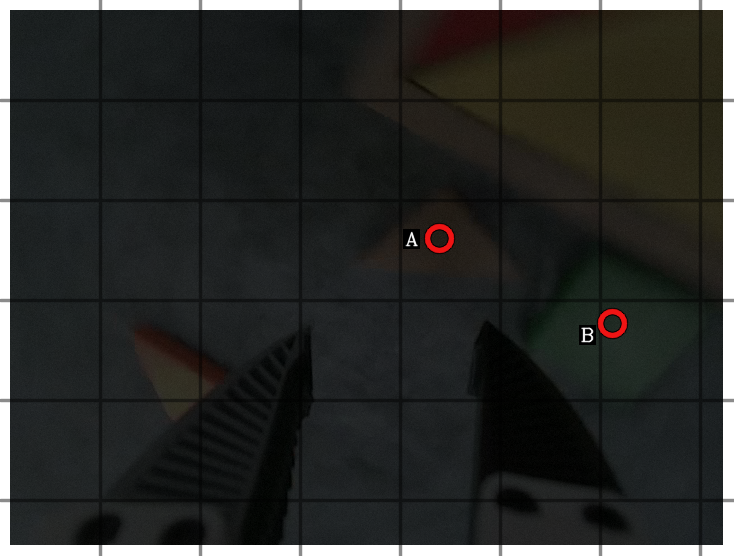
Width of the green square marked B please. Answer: About 3.7 cm.
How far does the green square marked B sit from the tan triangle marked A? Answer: About 5.3 cm.
